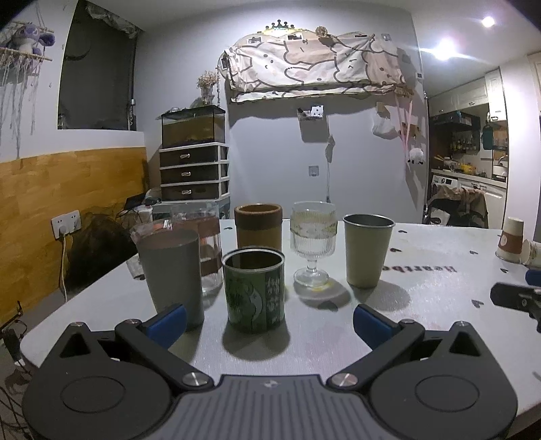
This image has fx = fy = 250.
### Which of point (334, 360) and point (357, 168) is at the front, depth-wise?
point (334, 360)

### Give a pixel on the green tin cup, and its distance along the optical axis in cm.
(254, 288), 27cm

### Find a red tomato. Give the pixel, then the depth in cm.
This photo doesn't show any red tomato.

